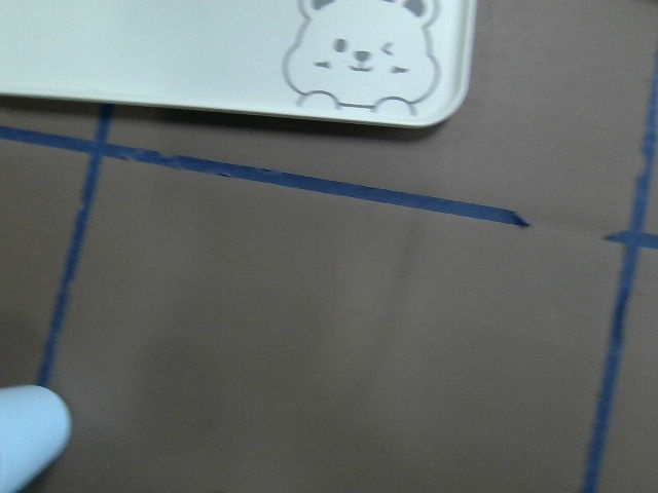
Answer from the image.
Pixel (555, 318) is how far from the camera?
approximately 0.333 metres
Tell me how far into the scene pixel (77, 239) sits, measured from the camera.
approximately 0.351 metres
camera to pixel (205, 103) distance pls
approximately 0.350 metres
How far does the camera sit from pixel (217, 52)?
approximately 0.353 metres
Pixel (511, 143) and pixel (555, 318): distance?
approximately 0.129 metres
